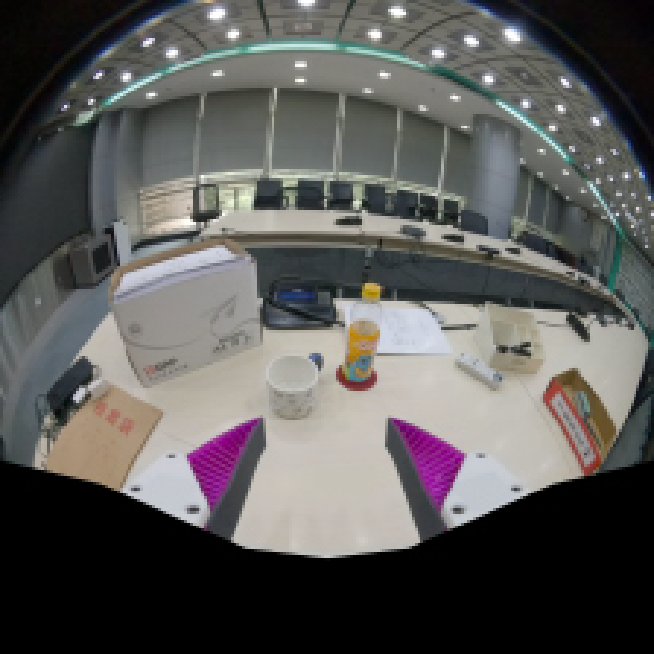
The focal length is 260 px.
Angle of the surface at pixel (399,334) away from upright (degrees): 88°
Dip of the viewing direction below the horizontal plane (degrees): 34°
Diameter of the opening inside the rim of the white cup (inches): 3.4 in
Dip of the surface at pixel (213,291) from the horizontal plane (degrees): 89°
